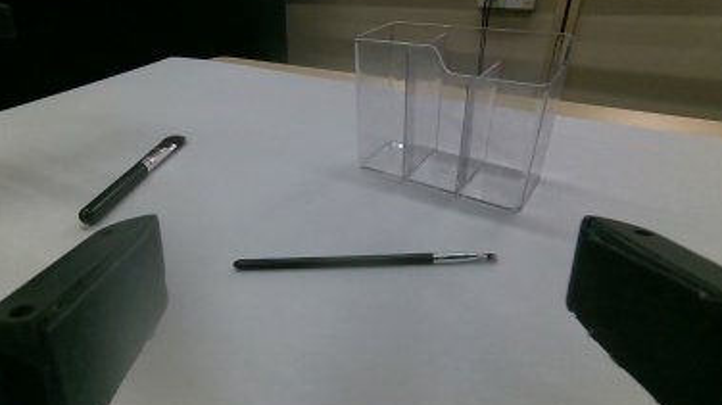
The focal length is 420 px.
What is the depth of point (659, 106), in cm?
124.8
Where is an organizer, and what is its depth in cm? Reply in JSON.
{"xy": [459, 85], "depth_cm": 25.0}
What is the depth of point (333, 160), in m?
0.35
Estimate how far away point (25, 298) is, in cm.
5.9
